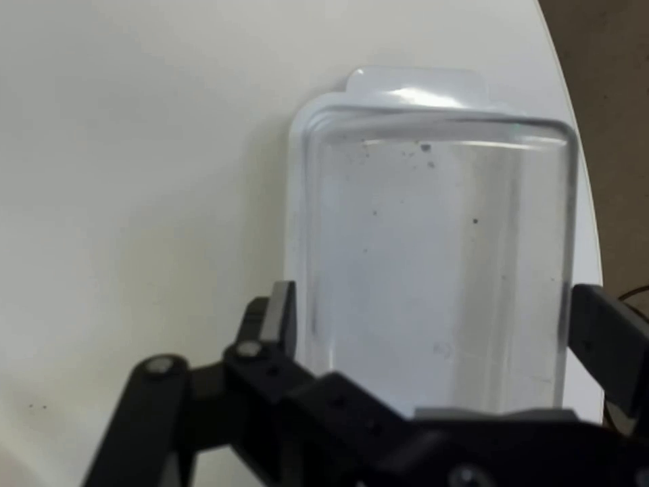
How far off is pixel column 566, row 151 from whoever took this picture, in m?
0.212 meters

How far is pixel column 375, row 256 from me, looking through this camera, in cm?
22.4 centimeters

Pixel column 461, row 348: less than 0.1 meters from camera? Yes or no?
No

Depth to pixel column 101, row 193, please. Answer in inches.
8.8 inches

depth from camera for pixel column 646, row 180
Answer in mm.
1017 millimeters

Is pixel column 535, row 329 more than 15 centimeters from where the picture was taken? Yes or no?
Yes

